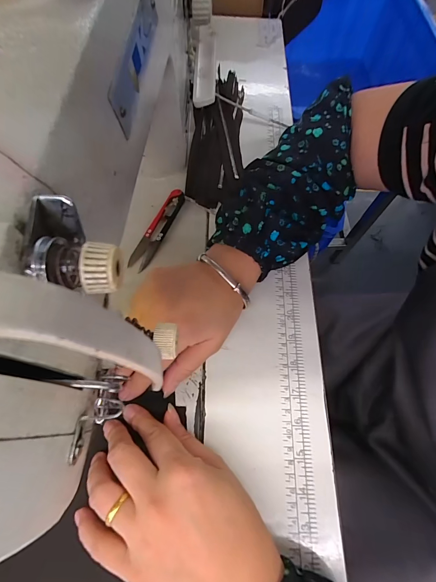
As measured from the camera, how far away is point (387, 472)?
351 millimetres

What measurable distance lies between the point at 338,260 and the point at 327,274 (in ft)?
0.209

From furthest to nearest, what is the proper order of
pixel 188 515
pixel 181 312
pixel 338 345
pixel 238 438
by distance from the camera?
pixel 338 345
pixel 238 438
pixel 181 312
pixel 188 515

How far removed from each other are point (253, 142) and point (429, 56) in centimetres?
85.0

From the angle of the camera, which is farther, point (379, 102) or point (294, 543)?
point (379, 102)

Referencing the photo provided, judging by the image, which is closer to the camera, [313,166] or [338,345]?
[313,166]

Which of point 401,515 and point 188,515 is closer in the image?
point 188,515

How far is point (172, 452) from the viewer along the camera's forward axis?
0.211 metres

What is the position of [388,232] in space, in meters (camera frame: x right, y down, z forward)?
(0.642, -0.218, 1.142)

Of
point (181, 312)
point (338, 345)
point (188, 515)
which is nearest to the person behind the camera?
point (188, 515)

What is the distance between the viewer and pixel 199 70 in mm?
346

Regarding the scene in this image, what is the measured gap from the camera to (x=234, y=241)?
0.892 feet

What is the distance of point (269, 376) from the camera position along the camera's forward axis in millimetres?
285

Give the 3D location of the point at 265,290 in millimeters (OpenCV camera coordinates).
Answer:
(50, -1, 319)

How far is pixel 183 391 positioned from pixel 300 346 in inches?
4.75

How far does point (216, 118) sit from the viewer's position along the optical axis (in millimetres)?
386

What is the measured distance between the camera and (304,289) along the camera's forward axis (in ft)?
1.050

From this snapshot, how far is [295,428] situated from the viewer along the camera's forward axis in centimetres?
26.8

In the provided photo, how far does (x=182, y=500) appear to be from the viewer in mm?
188

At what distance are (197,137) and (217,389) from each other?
0.310 metres

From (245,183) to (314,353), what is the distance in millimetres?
183

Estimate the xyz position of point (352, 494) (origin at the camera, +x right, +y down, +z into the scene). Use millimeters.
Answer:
(145, 219, 326)

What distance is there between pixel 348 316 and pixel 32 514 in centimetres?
46.1
